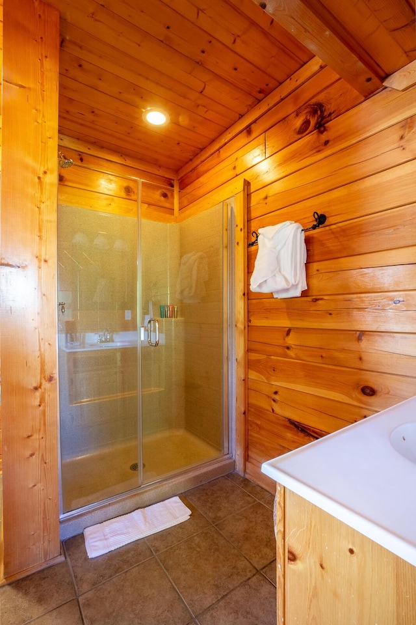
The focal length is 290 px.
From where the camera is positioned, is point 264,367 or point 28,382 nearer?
point 28,382

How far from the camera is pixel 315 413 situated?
1.60 meters

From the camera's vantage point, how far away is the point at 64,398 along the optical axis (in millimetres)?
2047

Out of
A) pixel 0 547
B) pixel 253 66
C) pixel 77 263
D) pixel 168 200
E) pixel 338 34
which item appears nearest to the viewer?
pixel 338 34

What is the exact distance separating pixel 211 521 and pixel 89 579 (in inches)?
25.7

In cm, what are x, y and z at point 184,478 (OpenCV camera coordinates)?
(-16, 111, 192)

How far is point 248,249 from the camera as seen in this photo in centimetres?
208

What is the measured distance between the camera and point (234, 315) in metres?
2.19

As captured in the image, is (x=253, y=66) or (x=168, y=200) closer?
(x=253, y=66)

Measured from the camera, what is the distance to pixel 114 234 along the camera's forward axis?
2215 millimetres

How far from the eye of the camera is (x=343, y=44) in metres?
1.12

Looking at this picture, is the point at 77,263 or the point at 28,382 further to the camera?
the point at 77,263

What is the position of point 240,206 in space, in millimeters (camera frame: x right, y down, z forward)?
(240, -778, 2098)

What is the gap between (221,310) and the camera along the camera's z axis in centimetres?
229

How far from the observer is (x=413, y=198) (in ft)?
3.96

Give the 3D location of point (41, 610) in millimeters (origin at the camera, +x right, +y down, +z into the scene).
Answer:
(-668, 1196, 1152)

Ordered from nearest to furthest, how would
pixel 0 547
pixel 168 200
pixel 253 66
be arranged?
pixel 0 547 → pixel 253 66 → pixel 168 200

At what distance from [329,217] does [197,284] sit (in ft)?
3.88

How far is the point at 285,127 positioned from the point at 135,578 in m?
2.52

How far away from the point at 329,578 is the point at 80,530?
1.56 m

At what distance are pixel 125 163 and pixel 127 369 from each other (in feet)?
6.10

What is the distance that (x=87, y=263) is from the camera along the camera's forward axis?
2.10 metres

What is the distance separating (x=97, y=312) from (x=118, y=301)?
18 centimetres
